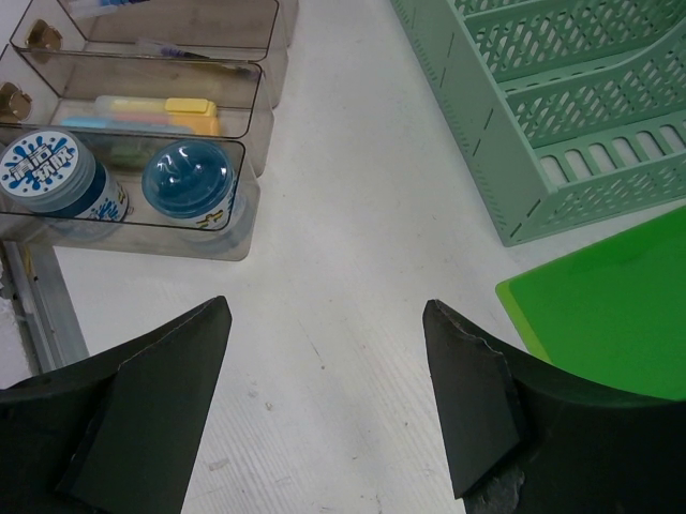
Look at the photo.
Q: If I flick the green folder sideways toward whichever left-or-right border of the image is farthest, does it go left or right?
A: left
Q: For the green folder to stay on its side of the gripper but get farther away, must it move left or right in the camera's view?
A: right
